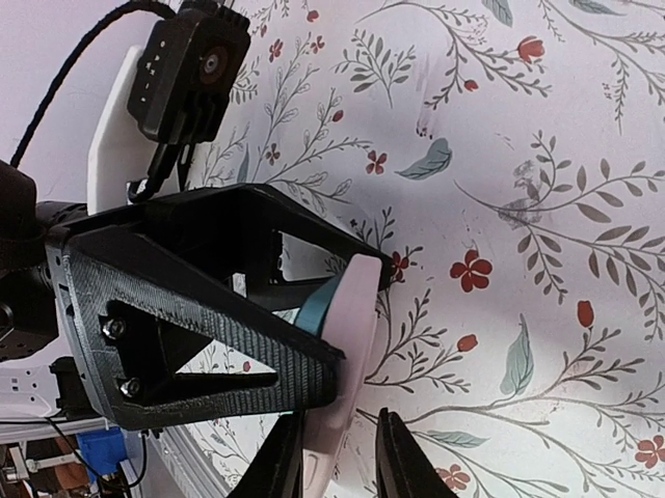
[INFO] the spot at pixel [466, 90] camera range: 0.131 m
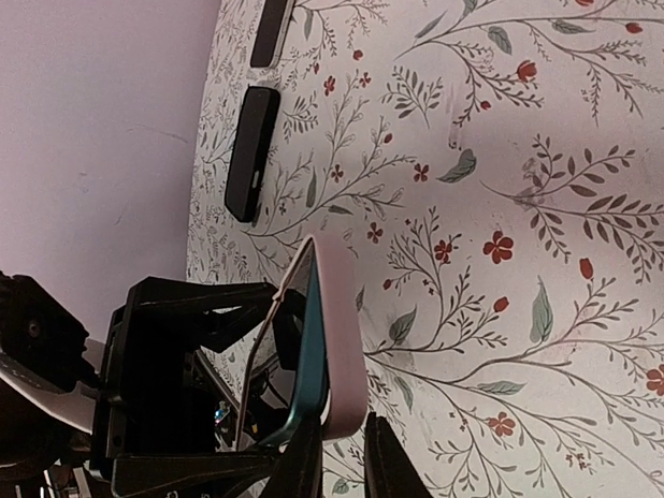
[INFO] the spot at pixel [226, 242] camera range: 0.471 m
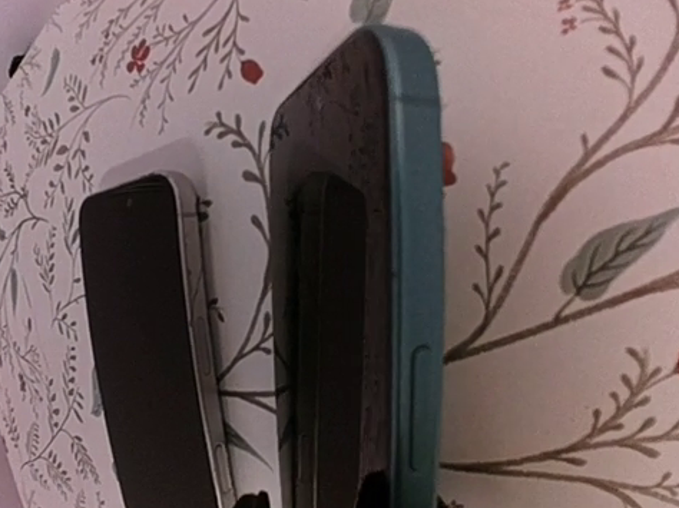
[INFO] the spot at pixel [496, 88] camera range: 0.096 m
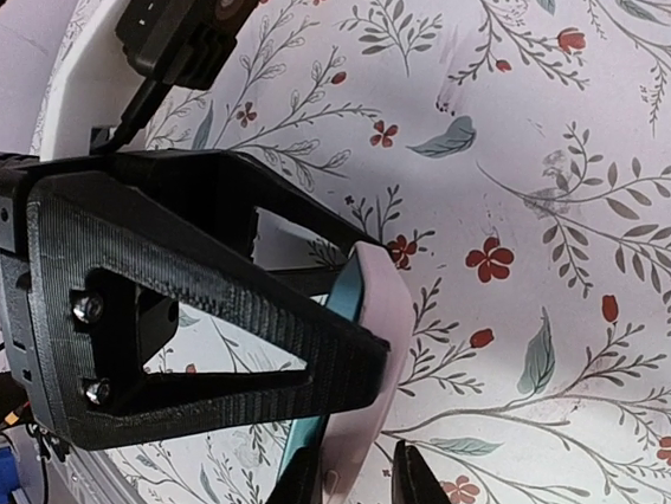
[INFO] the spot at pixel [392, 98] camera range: 0.162 m
